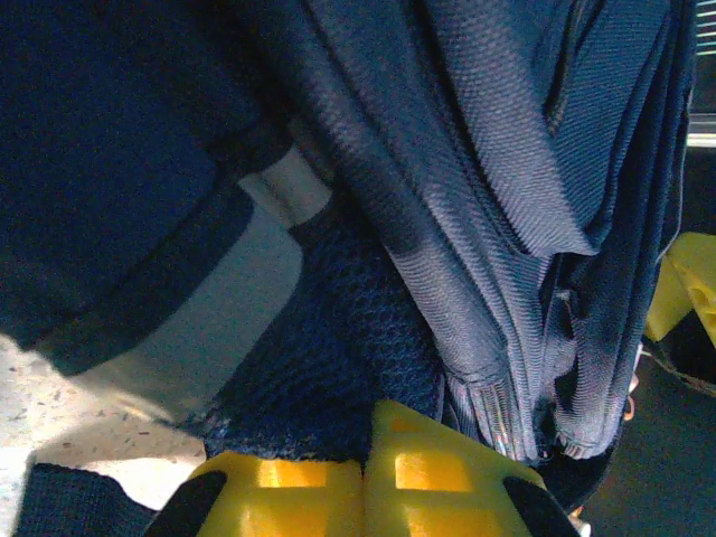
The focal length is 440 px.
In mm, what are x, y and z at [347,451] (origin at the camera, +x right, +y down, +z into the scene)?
(-2, 28, 67)

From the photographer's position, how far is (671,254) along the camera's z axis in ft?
0.71

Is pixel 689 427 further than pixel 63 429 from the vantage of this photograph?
Yes

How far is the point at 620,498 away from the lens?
653 mm

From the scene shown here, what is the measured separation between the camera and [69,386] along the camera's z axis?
117 millimetres

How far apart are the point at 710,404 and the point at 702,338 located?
0.47 m

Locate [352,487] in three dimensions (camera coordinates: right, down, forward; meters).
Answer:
(-0.001, 0.031, 0.061)

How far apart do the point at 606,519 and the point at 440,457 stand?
778 millimetres

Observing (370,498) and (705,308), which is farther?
(705,308)

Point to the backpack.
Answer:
(369,336)

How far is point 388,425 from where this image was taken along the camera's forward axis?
0.08 meters

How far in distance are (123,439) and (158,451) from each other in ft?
0.05

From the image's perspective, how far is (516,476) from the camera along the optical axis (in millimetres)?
62

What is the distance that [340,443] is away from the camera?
7.0cm

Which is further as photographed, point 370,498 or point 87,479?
point 87,479

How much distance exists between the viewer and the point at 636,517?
0.64 m

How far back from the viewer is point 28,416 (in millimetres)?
111

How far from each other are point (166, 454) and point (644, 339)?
0.29m
